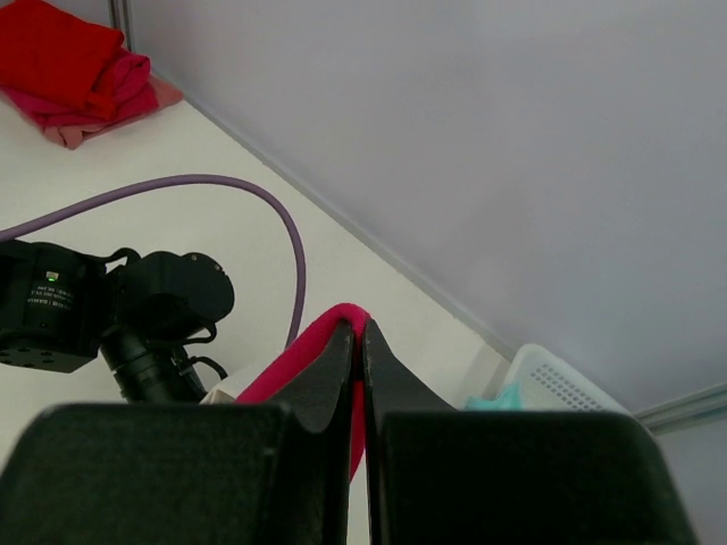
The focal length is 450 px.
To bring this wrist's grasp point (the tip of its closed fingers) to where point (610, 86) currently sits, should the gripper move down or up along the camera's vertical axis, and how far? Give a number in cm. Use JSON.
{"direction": "up", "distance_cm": 22.1}

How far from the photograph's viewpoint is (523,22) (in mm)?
493

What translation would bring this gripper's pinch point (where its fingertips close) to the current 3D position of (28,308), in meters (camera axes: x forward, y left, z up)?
(0.137, 0.216, -0.006)

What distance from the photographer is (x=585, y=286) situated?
65.0 centimetres

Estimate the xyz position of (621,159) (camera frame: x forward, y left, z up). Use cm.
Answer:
(52.0, -30.3, 13.3)

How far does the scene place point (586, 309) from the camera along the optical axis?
0.673 meters

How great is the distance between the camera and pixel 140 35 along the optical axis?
864 mm

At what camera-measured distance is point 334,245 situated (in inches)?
31.25

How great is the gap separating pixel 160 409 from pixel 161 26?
3.217 feet

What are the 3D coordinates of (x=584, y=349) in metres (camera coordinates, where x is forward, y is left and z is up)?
(0.721, -0.357, -0.126)

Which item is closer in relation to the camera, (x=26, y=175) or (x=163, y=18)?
(x=26, y=175)

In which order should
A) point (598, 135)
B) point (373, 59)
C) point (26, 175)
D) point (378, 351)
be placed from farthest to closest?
point (26, 175) > point (373, 59) > point (598, 135) > point (378, 351)

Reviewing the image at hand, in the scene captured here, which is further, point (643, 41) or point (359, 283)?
point (359, 283)

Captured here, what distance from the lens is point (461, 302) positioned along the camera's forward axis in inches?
31.90

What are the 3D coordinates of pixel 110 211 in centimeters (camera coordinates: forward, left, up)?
(68.7, 39.6, 9.4)

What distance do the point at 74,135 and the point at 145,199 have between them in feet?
0.511

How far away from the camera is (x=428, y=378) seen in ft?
2.340

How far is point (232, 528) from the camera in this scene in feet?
0.093

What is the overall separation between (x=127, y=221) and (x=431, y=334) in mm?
520

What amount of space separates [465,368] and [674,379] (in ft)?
1.012

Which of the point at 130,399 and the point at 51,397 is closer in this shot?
the point at 130,399

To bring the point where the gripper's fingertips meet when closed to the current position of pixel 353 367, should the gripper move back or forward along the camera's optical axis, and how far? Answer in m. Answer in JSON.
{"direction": "back", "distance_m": 0.050}

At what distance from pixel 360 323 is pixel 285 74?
2.267ft

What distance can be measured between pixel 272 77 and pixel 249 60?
51mm

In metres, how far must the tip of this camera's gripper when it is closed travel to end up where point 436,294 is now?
0.676

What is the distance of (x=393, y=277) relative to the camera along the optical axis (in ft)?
2.622

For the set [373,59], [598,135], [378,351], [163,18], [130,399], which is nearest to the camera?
[378,351]
